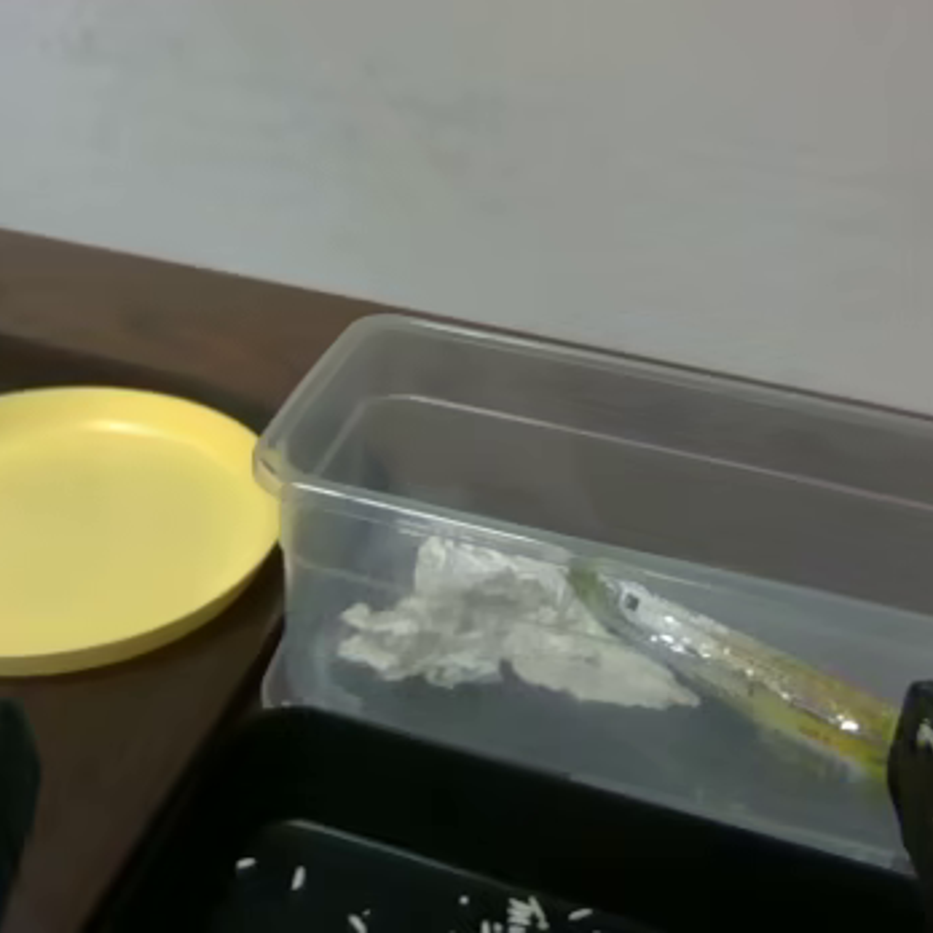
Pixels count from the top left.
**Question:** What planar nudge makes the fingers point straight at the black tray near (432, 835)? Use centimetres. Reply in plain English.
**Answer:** 0.4 cm left and 14.0 cm down.

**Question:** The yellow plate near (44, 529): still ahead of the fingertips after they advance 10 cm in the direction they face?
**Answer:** yes

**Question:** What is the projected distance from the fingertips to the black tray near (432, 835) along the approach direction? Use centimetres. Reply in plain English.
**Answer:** 11.4 cm or so.

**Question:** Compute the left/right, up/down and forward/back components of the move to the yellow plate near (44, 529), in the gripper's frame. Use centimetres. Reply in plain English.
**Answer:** Move the gripper 17.1 cm left, 11.3 cm down and 24.5 cm forward.

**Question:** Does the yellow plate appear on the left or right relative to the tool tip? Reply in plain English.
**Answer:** For the yellow plate, it's left.

